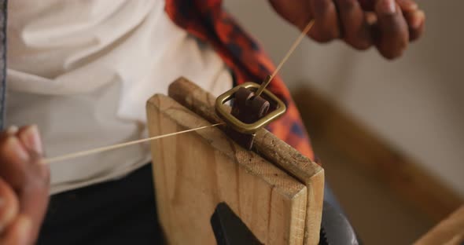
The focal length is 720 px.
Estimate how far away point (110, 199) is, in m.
0.70
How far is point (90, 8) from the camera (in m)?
0.63
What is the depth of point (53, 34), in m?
0.62
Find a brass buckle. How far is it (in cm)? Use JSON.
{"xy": [248, 126], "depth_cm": 49.4}
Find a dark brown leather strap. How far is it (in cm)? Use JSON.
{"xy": [247, 115], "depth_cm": 51.0}
